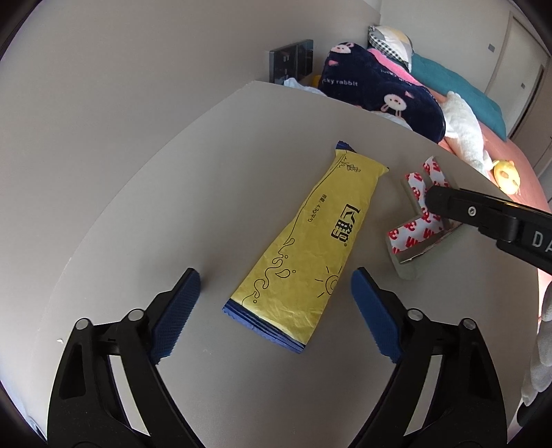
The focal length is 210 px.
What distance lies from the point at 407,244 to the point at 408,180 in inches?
1.75

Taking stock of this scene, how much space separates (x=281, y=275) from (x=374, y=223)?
0.079 meters

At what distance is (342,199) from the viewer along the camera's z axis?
0.414 ft

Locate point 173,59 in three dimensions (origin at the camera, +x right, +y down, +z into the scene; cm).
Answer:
(-9.3, -14.3, 13.4)

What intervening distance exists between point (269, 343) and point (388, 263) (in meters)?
0.089

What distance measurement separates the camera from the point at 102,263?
117mm

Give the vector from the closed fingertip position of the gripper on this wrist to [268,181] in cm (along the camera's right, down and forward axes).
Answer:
(-0.6, -6.3, 2.8)

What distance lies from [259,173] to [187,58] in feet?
0.456

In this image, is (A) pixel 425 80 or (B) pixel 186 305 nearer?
(B) pixel 186 305

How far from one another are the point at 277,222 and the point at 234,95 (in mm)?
192

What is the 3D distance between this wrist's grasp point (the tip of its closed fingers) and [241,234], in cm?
3.4

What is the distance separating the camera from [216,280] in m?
0.119

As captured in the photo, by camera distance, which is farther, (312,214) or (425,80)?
(425,80)

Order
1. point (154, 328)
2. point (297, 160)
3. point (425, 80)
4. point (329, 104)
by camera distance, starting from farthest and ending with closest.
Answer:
point (425, 80) → point (329, 104) → point (297, 160) → point (154, 328)

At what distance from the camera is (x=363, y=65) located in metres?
0.325

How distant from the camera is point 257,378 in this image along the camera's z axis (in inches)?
3.52

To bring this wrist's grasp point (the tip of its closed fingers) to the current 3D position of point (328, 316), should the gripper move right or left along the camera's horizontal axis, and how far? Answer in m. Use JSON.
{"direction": "right", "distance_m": 0.029}

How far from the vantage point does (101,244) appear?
0.125 m

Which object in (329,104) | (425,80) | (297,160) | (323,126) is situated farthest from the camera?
(425,80)

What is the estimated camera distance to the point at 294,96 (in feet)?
0.764

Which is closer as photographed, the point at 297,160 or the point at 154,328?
the point at 154,328

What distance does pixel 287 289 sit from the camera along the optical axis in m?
0.105

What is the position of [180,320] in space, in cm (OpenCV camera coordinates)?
(-4.5, 4.7, 8.4)

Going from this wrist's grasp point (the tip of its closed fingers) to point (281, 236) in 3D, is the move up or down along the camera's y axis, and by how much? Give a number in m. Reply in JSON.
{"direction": "up", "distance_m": 0.025}

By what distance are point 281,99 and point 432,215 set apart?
206 millimetres

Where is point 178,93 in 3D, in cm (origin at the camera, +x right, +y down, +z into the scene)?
(-9.5, -12.2, 16.4)

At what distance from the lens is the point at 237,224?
13.8cm
